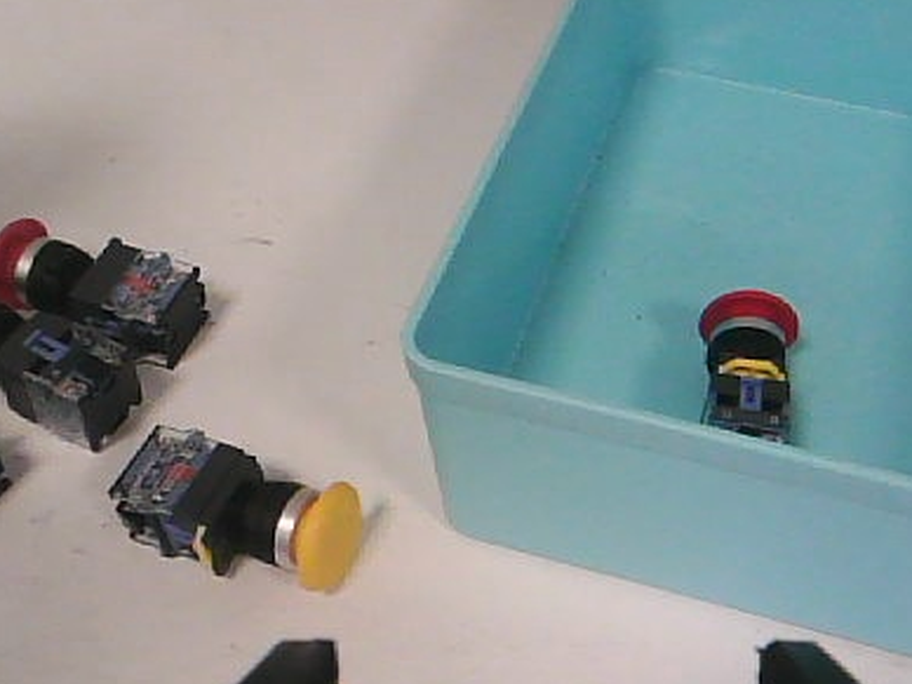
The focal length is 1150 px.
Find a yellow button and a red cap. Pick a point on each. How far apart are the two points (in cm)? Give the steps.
Yellow button: pixel (327, 537), depth ≈ 39.2 cm
Red cap: pixel (750, 302), depth ≈ 44.0 cm
Offset in the image plane ≈ 17.4 cm
Depth offset = 44.0 - 39.2 = 4.8 cm
Distance = √(offset in the image plane² + depth offset²) = √(17.4² + 4.8²) = 18.0 cm
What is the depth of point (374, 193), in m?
0.531
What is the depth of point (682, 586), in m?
0.408
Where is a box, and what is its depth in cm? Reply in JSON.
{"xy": [908, 121], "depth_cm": 57.0}
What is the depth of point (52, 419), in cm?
43.2
